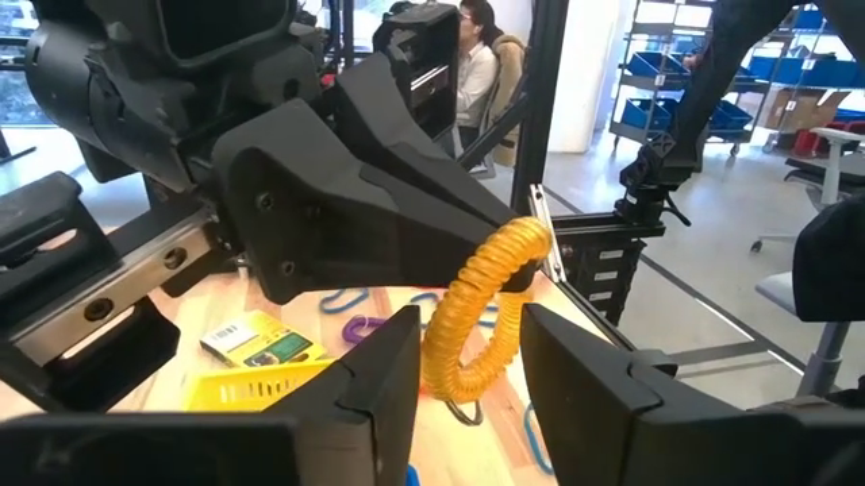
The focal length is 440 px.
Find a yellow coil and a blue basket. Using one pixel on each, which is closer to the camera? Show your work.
Yellow coil: at (521, 242), depth ≈ 10.3 cm
Blue basket: at (644, 65), depth ≈ 392.4 cm
Comparison: 10.3 < 392.4
Closer to the camera: yellow coil
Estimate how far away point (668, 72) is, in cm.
381.2
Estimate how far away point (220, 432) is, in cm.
3.5
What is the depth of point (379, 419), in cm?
6.0
